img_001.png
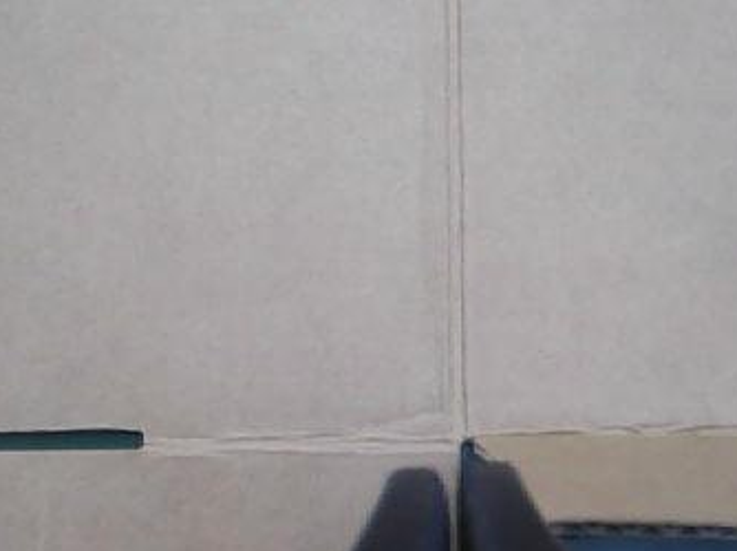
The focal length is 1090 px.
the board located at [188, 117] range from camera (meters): 0.244
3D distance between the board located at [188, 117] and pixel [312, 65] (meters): 0.030
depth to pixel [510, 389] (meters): 0.229
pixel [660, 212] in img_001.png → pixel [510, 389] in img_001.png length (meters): 0.052
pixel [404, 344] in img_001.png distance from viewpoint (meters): 0.232
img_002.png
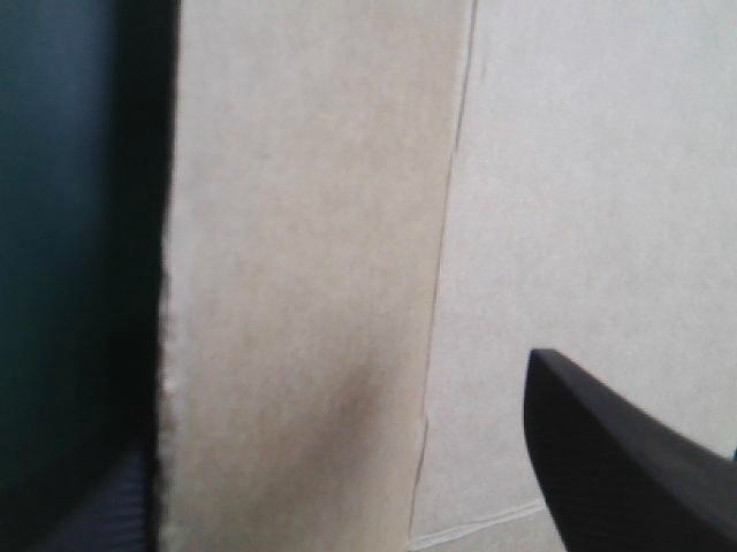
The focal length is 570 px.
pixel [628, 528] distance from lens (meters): 0.078
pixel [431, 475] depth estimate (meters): 0.201
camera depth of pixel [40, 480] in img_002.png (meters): 0.075
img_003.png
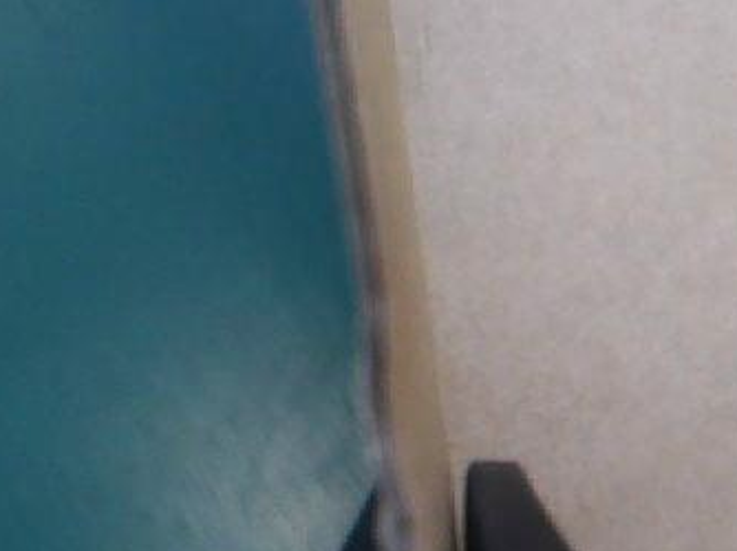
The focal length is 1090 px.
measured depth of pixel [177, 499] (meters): 0.234
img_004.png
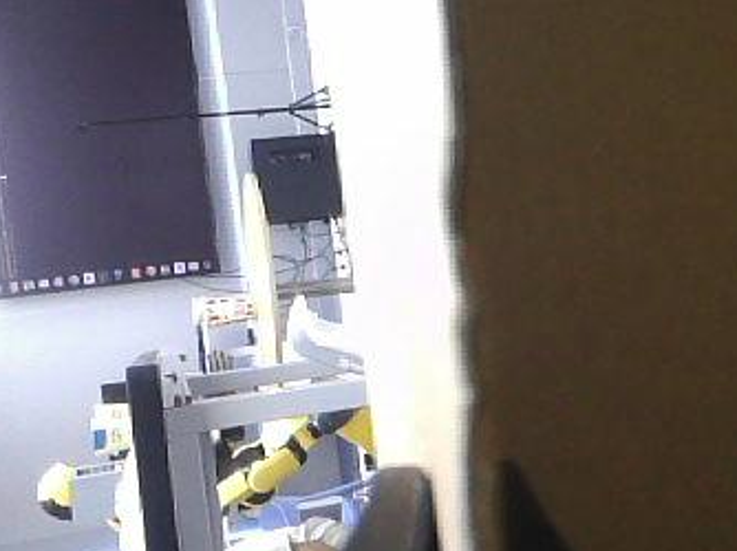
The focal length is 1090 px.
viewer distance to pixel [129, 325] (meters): 5.030
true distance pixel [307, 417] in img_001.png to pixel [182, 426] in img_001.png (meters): 0.026
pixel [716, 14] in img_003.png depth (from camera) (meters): 0.207
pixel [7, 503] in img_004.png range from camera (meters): 4.937
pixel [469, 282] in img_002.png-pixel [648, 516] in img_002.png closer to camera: pixel [648, 516] in img_002.png
